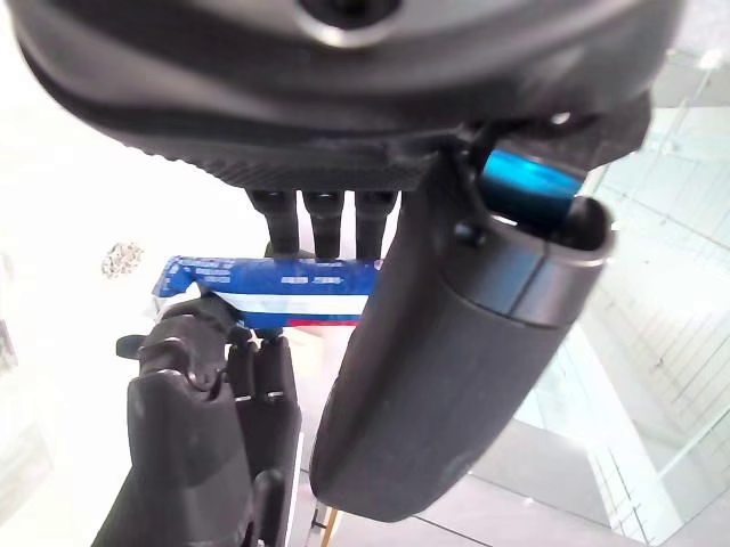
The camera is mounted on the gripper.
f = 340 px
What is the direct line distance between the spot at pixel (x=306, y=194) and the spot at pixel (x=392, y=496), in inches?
Approximately 3.7 in.

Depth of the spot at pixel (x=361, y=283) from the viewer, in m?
Roughly 0.139 m from the viewpoint.

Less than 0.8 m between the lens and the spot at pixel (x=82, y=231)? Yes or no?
Yes.

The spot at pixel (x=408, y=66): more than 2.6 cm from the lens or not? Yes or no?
Yes.

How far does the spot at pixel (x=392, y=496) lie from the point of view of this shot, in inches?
2.8 in or so.

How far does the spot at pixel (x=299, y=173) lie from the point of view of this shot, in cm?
It's about 7.8 cm away.

